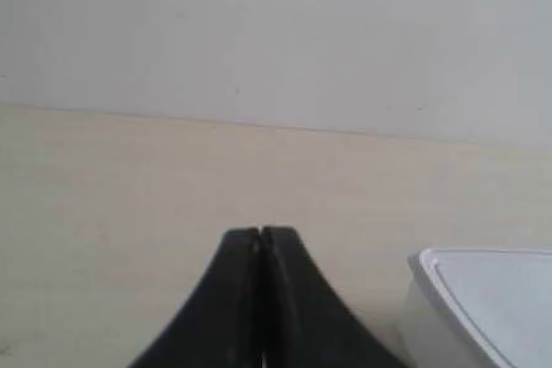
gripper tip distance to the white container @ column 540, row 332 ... 338 millimeters
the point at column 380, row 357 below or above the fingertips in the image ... below
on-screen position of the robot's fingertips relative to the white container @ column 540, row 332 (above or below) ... above
